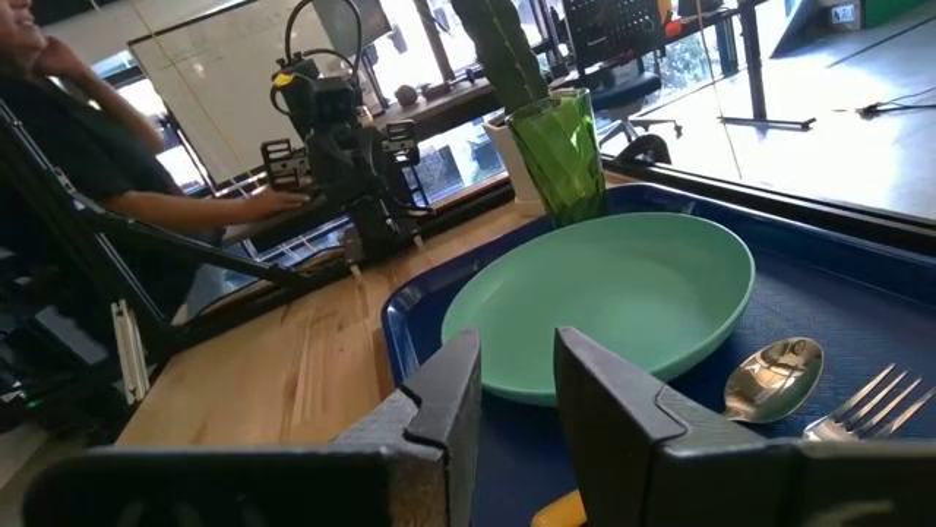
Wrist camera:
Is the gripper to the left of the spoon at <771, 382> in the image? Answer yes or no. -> Yes
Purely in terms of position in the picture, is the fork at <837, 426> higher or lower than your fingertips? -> Lower
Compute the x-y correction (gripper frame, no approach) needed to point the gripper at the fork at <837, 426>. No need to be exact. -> 19 centimeters right, 12 centimeters down
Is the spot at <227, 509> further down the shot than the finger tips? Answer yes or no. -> Yes
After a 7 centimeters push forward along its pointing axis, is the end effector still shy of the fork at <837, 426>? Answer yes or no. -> Yes
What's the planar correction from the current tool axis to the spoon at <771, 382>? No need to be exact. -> 16 centimeters right, 10 centimeters down
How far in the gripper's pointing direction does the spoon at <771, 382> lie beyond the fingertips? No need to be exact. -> Approx. 13 centimeters
